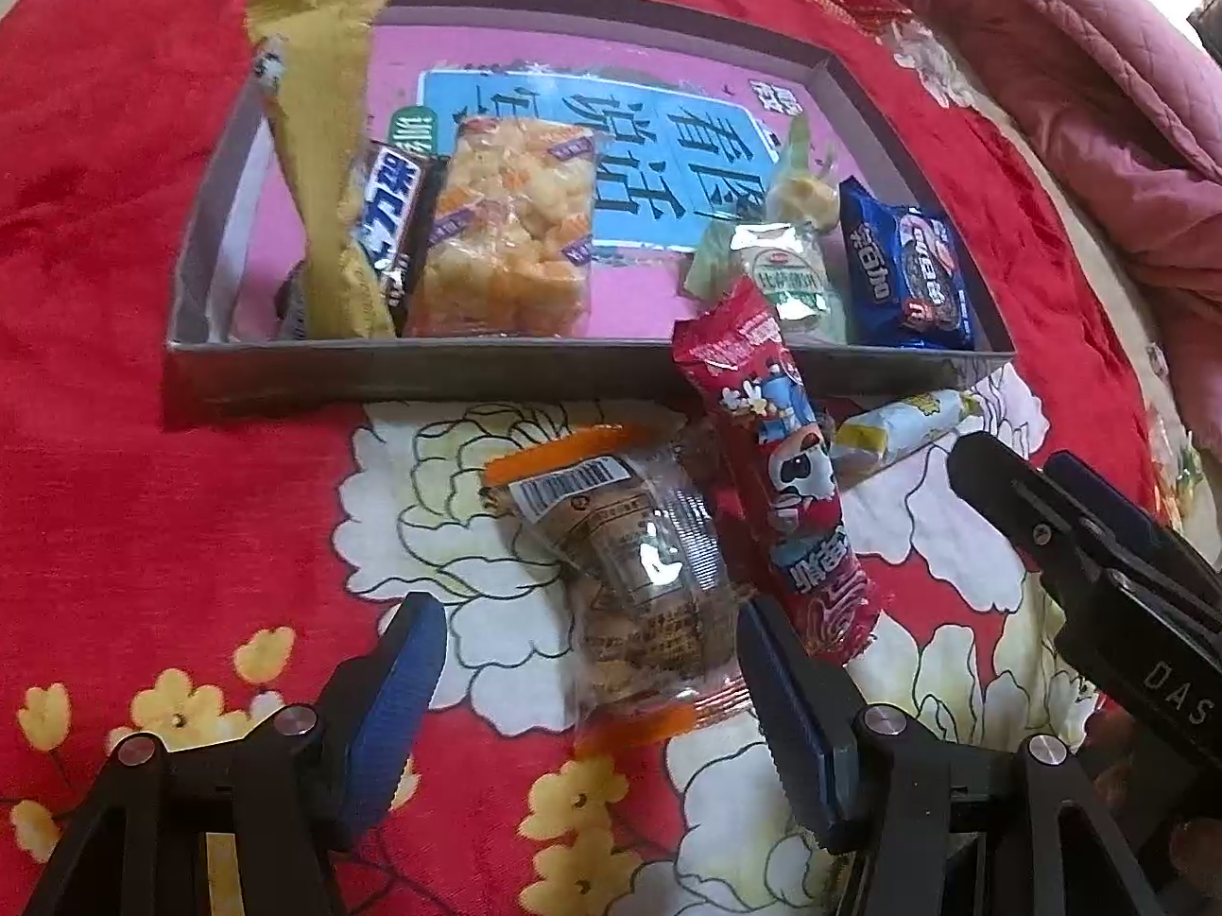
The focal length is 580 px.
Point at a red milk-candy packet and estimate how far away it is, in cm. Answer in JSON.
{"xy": [731, 354], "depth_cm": 13.9}
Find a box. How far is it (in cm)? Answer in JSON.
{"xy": [464, 29], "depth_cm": 23.6}
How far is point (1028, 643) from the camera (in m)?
0.177
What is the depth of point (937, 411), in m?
0.194
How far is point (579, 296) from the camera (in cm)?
15.3
